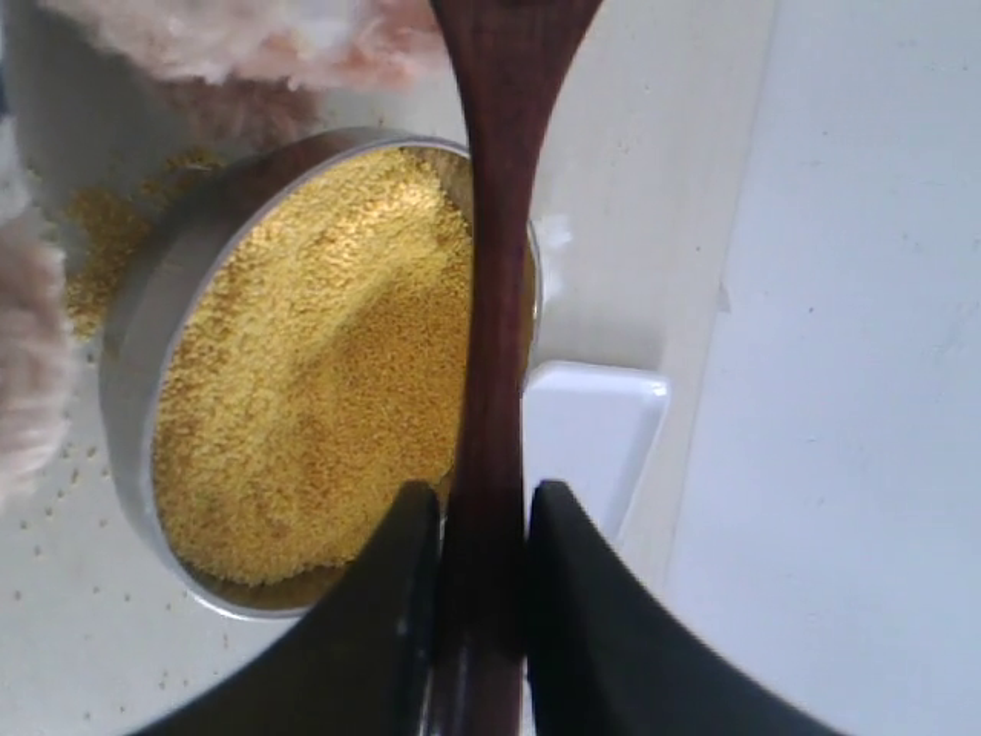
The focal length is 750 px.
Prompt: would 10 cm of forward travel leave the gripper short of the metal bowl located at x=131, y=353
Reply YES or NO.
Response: NO

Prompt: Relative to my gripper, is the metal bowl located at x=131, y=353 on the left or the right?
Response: left

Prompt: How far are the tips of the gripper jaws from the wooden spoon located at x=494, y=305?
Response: about 40 mm

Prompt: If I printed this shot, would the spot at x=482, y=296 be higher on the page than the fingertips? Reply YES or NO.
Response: YES

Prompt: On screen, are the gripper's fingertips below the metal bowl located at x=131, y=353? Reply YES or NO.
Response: YES

